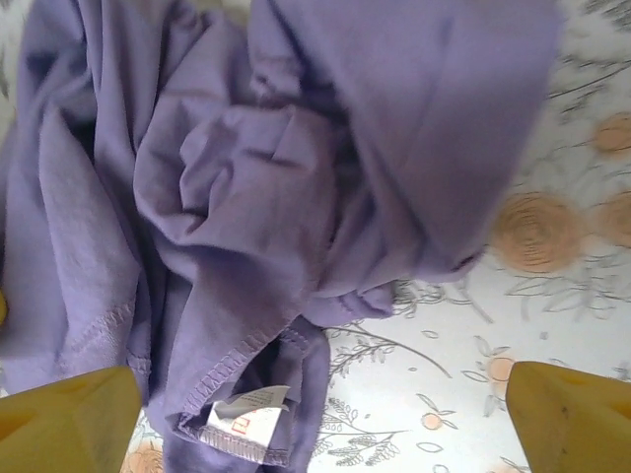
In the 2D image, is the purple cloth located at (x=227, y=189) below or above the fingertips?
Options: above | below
above
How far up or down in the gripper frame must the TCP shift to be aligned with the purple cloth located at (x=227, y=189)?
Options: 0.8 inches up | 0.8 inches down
0.8 inches up
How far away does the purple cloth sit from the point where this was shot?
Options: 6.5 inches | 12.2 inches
6.5 inches
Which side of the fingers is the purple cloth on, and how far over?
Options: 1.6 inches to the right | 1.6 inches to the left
1.6 inches to the left
